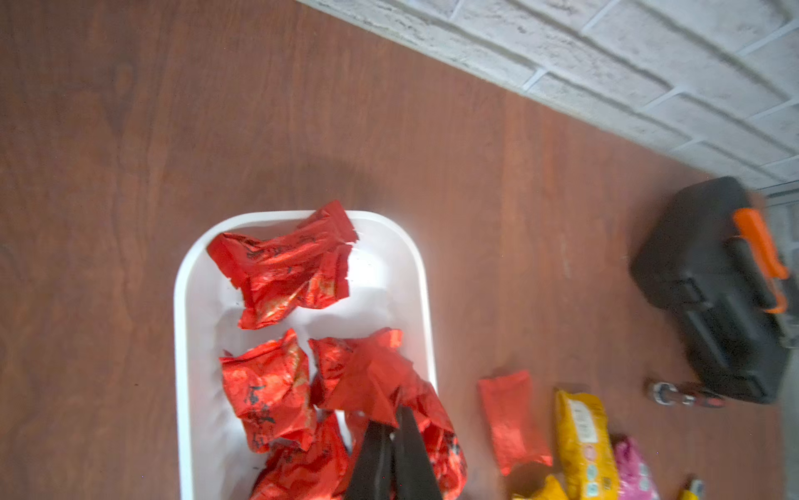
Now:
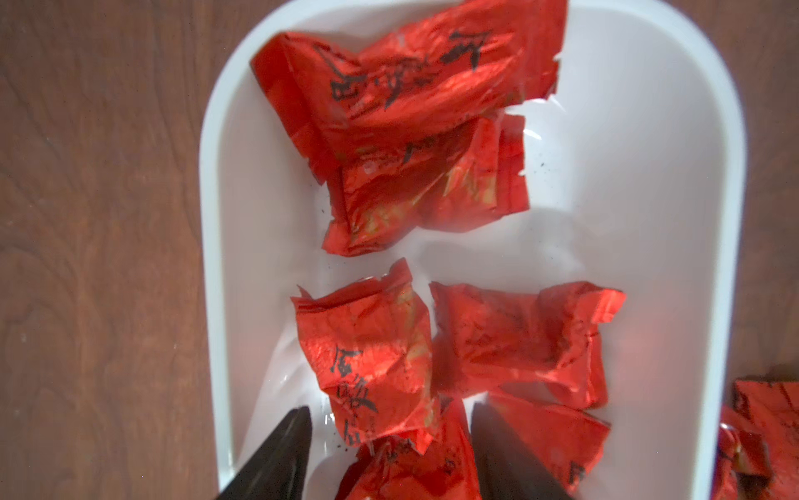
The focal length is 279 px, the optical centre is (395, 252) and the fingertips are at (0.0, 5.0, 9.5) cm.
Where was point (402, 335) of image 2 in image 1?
[291, 373]
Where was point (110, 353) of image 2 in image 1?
out of view
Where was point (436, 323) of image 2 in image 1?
[312, 363]
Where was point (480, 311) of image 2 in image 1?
[335, 351]
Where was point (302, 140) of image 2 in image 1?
[227, 270]
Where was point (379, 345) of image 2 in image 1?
[276, 381]
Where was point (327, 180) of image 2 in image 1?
[241, 286]
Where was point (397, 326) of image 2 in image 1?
[288, 367]
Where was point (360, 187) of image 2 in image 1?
[262, 287]
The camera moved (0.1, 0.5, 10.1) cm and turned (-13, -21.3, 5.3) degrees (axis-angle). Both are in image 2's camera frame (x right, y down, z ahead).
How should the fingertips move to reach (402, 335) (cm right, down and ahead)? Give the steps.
In image 1: (291, 373)
Lens distortion: small, but non-square pixels can throw off triangulation
Depth by eye ≈ 11.6 cm
Right of the camera ≈ 0.3 cm
Down from the camera ≈ 3.2 cm
Offset = (right, down, depth) - fingertips = (0.3, 3.2, 11.6) - (0.0, 5.0, 9.5) = (0.3, -1.8, 2.1) cm
If I closed now, would that point be between the fingertips? no
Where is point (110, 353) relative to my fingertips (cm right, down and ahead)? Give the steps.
In image 1: out of view, so can't triangulate
Depth by eye ≈ 18.2 cm
Right of the camera ≈ -18.6 cm
Down from the camera ≈ 6.2 cm
Offset = (right, down, depth) - fingertips = (-18.6, 6.2, 18.2) - (0.0, 5.0, 9.5) = (-18.6, 1.2, 8.7) cm
If I closed now, would that point be between the fingertips? no
